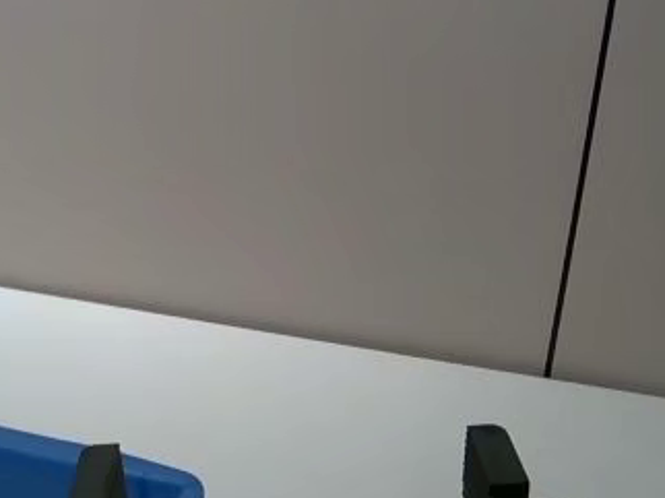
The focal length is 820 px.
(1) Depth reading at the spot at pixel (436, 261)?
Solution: Around 575 mm.
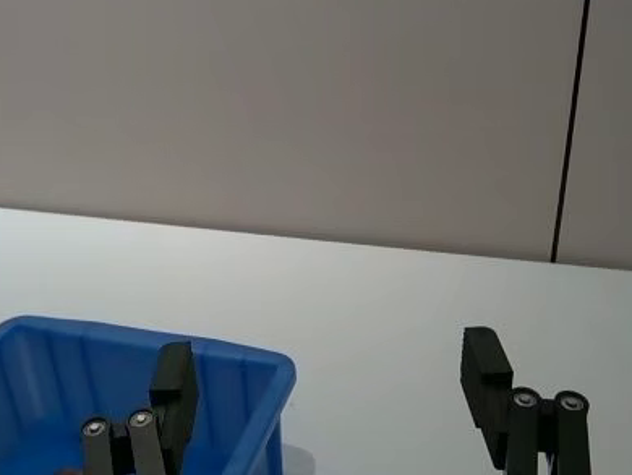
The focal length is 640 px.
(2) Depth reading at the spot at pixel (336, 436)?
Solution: Around 383 mm.
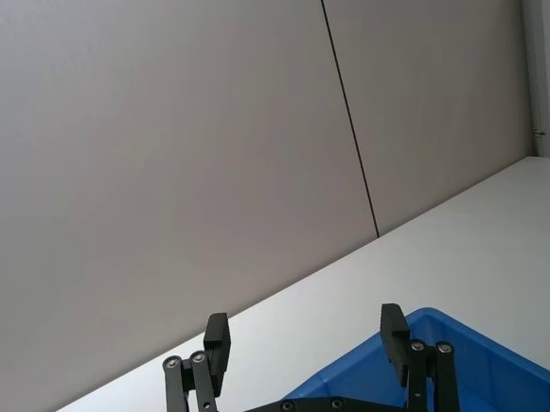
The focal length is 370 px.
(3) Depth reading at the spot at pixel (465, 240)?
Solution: Around 558 mm.
